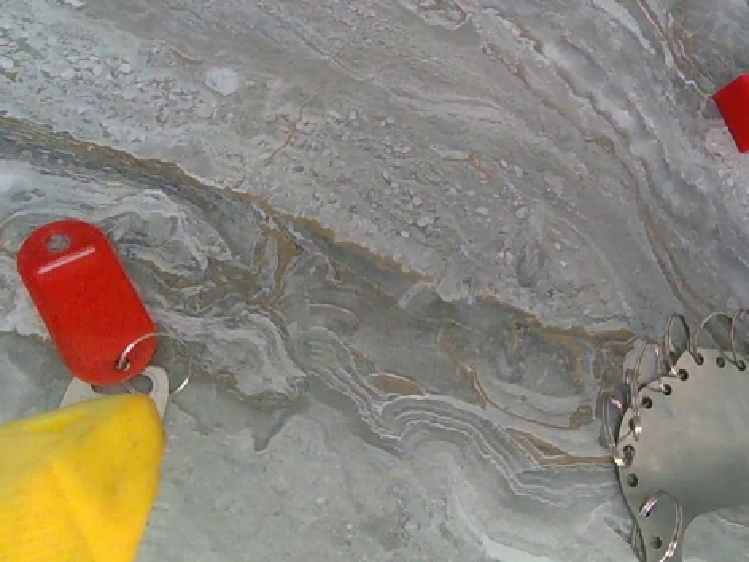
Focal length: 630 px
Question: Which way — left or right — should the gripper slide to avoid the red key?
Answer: Right

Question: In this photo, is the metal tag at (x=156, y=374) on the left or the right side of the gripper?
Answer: Left

